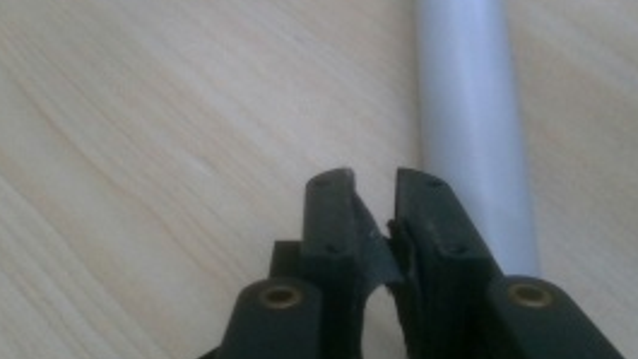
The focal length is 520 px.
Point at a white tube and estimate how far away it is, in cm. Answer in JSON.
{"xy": [475, 157], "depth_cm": 12.9}
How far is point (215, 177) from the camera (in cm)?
15.2
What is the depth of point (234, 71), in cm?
16.3
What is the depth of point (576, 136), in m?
0.151
